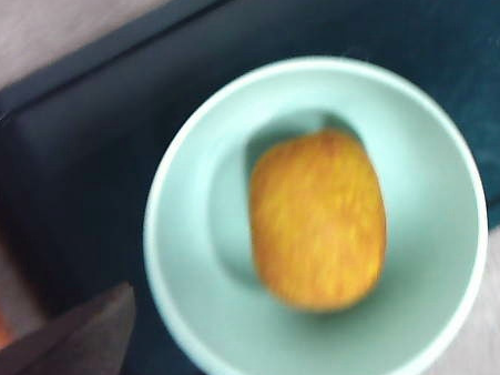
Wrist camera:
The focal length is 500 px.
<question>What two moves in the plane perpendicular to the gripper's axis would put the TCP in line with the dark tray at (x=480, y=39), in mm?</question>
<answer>right by 73 mm / up by 47 mm</answer>
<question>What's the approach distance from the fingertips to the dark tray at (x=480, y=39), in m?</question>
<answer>0.14 m</answer>
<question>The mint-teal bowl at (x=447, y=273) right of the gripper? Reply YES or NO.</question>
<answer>YES</answer>
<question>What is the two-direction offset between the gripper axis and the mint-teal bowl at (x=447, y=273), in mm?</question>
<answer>right by 47 mm / down by 32 mm</answer>
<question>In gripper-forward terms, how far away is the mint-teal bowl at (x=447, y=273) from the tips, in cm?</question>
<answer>6 cm</answer>
